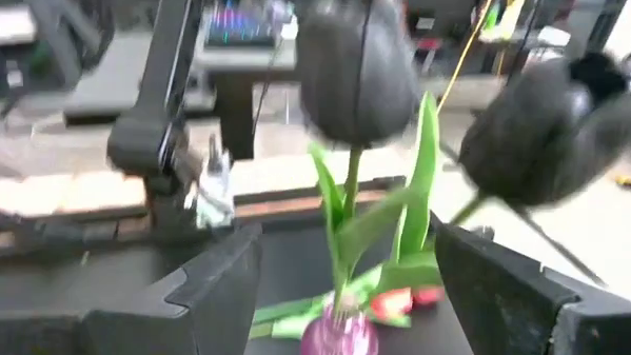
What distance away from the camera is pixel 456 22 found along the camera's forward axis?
195.4cm

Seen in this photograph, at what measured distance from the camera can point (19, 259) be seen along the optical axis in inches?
15.86

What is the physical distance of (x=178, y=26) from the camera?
397mm

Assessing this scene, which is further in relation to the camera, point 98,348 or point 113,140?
point 113,140

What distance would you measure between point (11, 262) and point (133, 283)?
0.483 ft

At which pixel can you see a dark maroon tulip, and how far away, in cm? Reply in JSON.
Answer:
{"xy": [355, 67], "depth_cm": 14.1}

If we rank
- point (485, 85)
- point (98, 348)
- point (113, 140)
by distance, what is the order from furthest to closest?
point (485, 85), point (113, 140), point (98, 348)

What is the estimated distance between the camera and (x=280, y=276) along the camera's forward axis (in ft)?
1.338

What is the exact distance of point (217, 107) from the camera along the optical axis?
721 mm

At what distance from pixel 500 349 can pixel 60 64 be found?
31.9 cm

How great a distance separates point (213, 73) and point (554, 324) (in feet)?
2.293

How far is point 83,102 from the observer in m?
0.661

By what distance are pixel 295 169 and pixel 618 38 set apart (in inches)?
197.45

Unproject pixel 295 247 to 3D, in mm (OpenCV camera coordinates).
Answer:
(-26, 91, 451)

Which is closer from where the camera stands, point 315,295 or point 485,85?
point 315,295

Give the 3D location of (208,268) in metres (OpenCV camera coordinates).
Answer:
(-0.023, 0.020, 0.075)

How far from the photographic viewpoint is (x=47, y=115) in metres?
0.658

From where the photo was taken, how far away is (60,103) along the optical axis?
0.655 m
